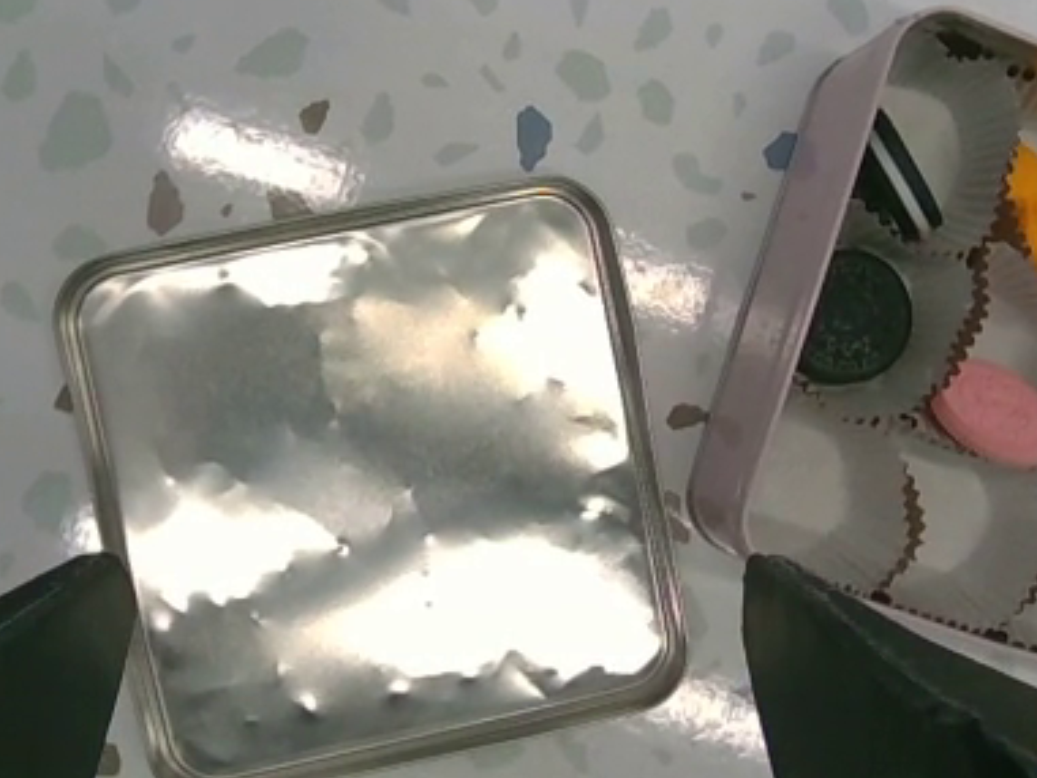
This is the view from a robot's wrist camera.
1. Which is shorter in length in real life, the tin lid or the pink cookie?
pink cookie
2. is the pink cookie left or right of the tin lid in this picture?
right
